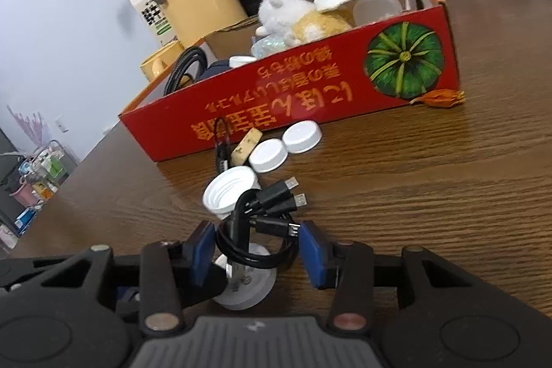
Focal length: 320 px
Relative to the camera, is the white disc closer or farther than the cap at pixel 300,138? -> Closer
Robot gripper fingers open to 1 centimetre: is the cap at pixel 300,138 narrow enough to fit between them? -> No
